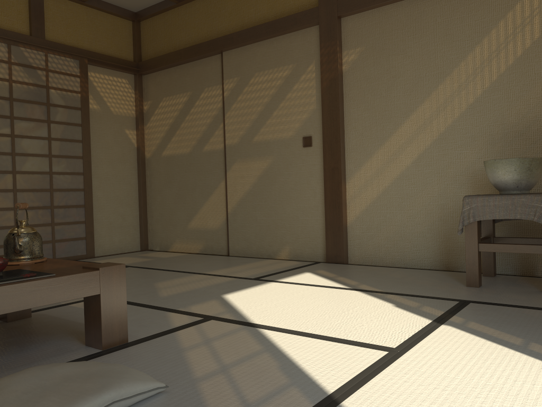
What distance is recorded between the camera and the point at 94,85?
18.0ft

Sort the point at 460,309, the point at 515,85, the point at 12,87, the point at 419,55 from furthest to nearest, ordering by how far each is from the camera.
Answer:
the point at 12,87 → the point at 419,55 → the point at 515,85 → the point at 460,309

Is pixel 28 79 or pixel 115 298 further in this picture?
pixel 28 79

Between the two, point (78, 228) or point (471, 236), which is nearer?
point (471, 236)

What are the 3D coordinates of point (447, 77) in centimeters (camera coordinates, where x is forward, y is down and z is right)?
(372, -100, 140)

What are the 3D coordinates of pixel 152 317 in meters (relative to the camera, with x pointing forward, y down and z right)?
(2.51, 0.61, -0.63)

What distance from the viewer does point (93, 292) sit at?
195cm

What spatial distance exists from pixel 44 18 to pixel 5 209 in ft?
6.86

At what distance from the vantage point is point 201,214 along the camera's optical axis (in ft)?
17.9

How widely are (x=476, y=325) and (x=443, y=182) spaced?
1.79 m

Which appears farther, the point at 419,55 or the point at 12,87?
the point at 12,87

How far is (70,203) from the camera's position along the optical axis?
16.8 ft

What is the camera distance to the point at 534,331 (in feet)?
6.75

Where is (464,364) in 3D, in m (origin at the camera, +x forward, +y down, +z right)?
(1.69, 0.58, 0.70)

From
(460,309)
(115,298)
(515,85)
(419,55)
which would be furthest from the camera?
(419,55)

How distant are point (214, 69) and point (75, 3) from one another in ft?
5.78

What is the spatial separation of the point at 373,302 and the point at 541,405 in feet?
4.46

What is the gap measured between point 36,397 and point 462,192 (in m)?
3.25

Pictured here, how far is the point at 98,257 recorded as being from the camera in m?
5.29

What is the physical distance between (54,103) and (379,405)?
188 inches

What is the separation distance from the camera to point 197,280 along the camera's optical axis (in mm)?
3630

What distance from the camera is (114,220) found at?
568cm

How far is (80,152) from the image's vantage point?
5.23 metres
